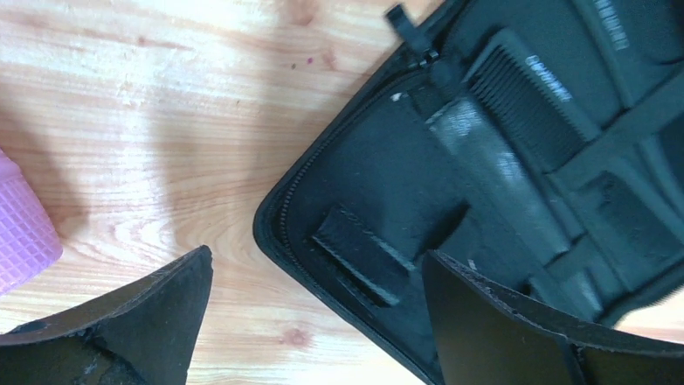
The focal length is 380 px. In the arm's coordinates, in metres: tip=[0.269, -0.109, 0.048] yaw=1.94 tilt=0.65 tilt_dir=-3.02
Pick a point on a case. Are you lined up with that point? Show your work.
Case: at (497, 157)
Spot straight below the gripper: (311, 245)
Gap right in the picture ≈ 0.094 m
Gap up in the picture ≈ 0.036 m
Picture right, in the arm's axes = (cos(yaw), sin(yaw)) = (cos(1.94), sin(1.94)) = (-0.361, 0.933)
Picture up, in the arm's axes = (-sin(yaw), cos(yaw)) = (-0.933, -0.361)
Move = gap right × picture right + gap up × picture up = 0.094 × (-0.361, 0.933) + 0.036 × (-0.933, -0.361) = (-0.068, 0.075) m
Goal = tip + move = (0.269, -0.109) + (-0.068, 0.075) = (0.201, -0.034) m
Length of the move = √((-0.068)² + 0.075²) = 0.101 m
Lined up (within 0.02 m)? 0.101 ≥ 0.02, so no
